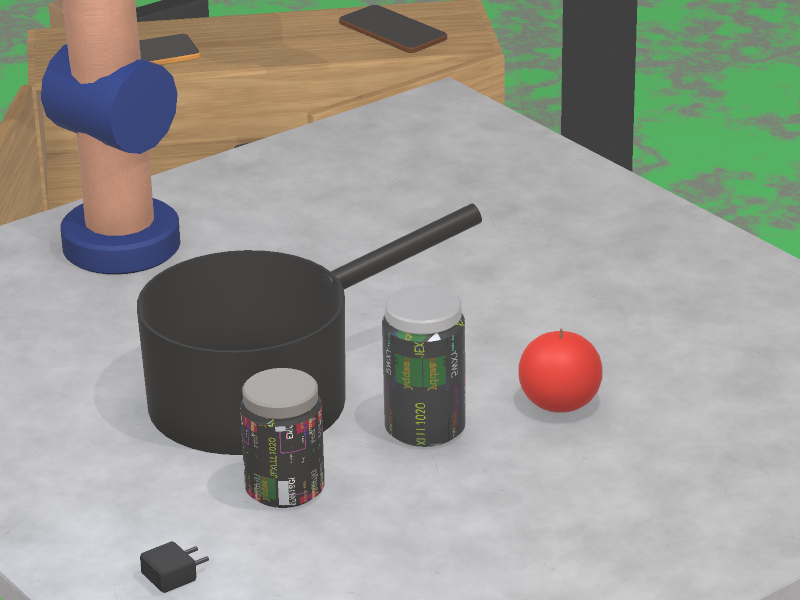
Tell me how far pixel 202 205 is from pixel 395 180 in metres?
0.225

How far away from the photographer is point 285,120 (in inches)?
142.15

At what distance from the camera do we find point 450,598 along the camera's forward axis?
2.163 m

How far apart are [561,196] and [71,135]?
100.4 cm

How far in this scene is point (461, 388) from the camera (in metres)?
2.361

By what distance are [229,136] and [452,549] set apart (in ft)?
4.882

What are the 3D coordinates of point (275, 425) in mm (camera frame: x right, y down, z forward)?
(-112, 113, 2239)

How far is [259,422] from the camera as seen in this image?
2243 millimetres

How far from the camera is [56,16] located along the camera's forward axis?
4964mm

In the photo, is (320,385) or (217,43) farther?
(217,43)

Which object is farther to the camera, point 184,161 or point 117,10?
point 184,161

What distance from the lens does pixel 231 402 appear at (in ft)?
7.670

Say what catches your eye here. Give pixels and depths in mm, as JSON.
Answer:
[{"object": "charger", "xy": [170, 566], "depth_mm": 2172}]

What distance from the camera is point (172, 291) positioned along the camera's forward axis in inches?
97.01

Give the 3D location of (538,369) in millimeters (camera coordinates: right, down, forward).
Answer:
(132, 66, 2385)

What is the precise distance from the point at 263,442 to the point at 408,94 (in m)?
0.916

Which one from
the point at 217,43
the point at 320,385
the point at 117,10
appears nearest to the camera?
the point at 320,385

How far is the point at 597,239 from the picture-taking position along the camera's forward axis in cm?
273.3
